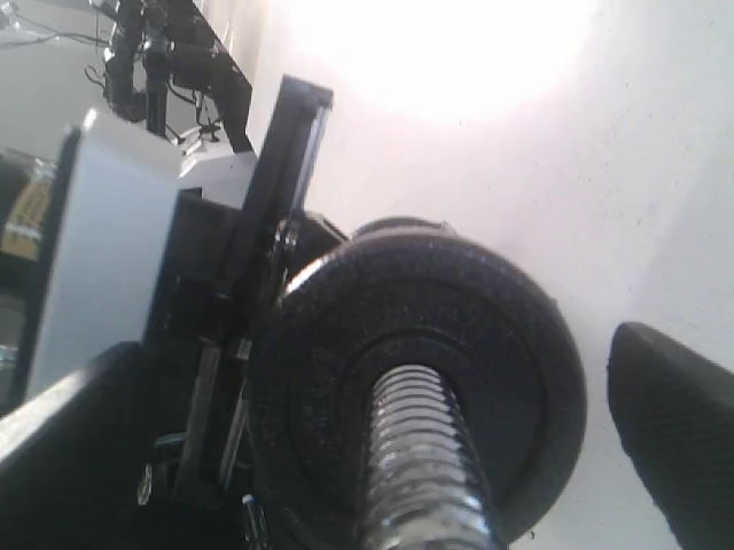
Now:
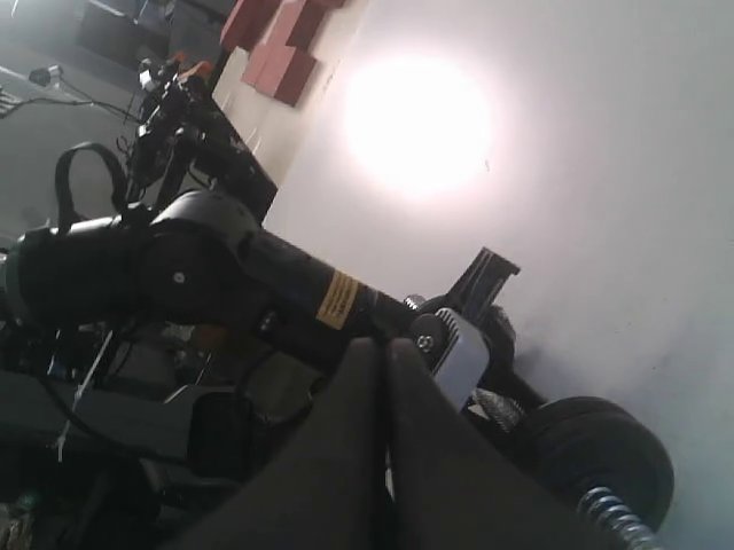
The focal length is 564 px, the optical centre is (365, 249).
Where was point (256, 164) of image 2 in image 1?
[233, 63]
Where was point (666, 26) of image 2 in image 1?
out of view
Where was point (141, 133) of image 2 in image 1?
[107, 57]
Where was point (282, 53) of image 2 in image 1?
out of view
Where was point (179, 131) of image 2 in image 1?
[146, 46]
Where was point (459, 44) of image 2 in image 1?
out of view
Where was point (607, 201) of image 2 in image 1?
out of view
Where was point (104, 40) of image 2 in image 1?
out of view
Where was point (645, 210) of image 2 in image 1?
out of view
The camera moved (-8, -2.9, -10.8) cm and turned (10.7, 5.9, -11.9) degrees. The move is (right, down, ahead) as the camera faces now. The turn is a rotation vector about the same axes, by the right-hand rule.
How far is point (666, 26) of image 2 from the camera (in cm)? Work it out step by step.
In image 1: out of view, so can't triangulate
Depth by eye: about 44.8 cm
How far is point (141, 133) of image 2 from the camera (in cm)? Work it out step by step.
In image 1: (107, 57)
Lens distortion: small
With the camera's turn undone = (107, 57) rotated by (-10.7, -5.9, 11.9) degrees = (85, 108)
Parallax in x = 85 - 141 = -56 px
Pixels from centre = 85 - 365 = -280 px
Depth = (focal length * move right - pixels from centre * move ahead) / parallax = (564 * (-8) - (-280) * (-10.8)) / (-56) = (-4512 - 3024) / (-56) = -7536 / (-56) = 134.6 cm
